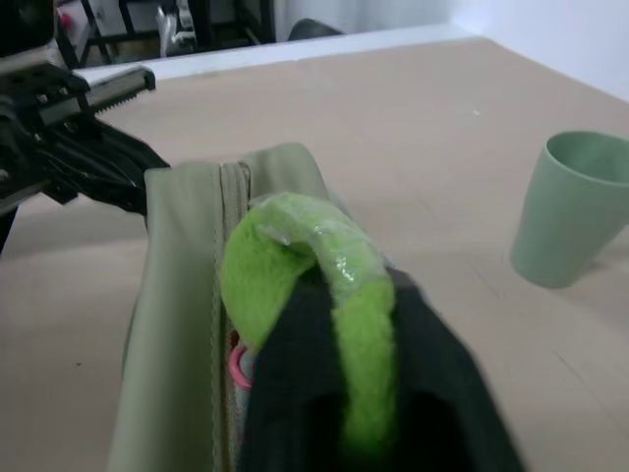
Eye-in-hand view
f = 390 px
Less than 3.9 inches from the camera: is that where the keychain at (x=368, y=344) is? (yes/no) Yes
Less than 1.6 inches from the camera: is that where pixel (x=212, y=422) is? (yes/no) No
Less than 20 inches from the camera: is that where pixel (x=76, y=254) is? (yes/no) Yes
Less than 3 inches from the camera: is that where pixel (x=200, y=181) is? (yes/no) No
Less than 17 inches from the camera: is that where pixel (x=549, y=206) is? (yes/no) Yes
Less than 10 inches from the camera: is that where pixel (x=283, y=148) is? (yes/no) Yes
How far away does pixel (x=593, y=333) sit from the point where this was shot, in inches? 10.5
